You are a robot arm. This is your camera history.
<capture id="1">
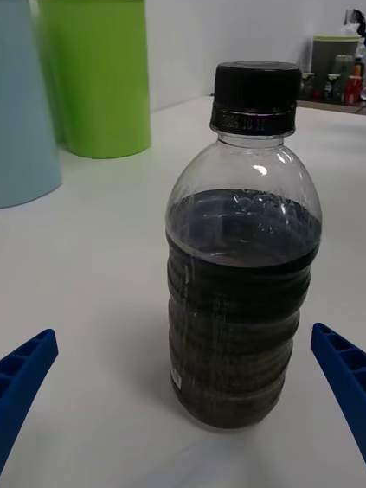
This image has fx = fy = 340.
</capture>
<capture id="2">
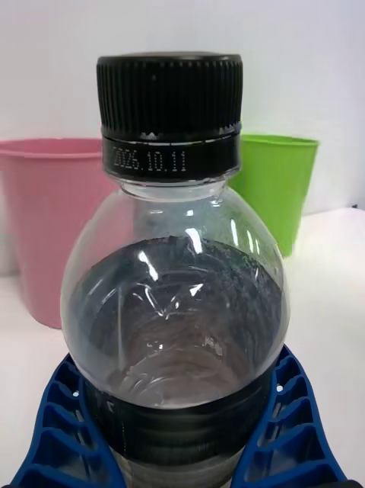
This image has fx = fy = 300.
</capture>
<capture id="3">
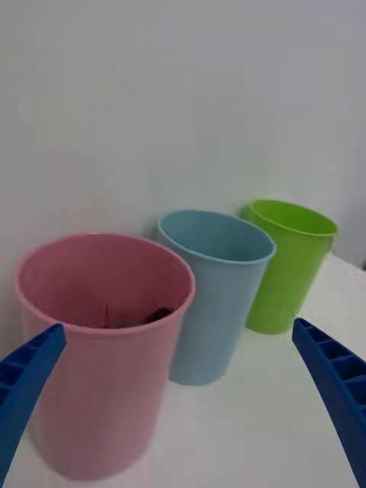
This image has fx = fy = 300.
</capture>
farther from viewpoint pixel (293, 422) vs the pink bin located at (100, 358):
Pixel (293, 422)
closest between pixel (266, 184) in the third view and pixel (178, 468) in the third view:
Pixel (178, 468) in the third view
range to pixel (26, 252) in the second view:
35.2 cm
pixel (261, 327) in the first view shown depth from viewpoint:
14.8 cm
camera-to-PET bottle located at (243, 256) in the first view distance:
12.8 cm
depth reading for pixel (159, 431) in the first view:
19.1 cm
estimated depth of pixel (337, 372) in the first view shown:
12.3 cm
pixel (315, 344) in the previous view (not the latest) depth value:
38.3 cm
